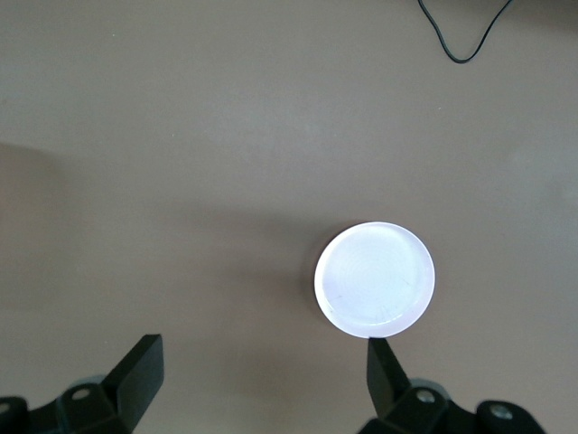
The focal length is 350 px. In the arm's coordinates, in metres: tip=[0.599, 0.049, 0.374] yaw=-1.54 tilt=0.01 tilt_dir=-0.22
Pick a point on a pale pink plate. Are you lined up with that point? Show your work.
Pale pink plate: pixel (376, 278)
Going straight down, the gripper lands at: (281, 229)
Gap right in the image: about 0.147 m
Gap up in the image: about -0.078 m
Image right, in the arm's axes = (cos(yaw), sin(yaw)) = (cos(-1.54), sin(-1.54)) = (0.031, -1.000)
Image up, in the arm's axes = (-sin(yaw), cos(yaw)) = (1.000, 0.031)
Move = gap right * image right + gap up * image up = 0.147 * (0.031, -1.000) + (-0.078) * (1.000, 0.031) = (-0.073, -0.149) m
Target = tip + move = (0.599, 0.049) + (-0.073, -0.149) = (0.526, -0.100) m
Length of the move = sqrt((-0.073)^2 + (-0.149)^2) = 0.166 m
Lined up (within 0.02 m)? 0.166 >= 0.02, so no
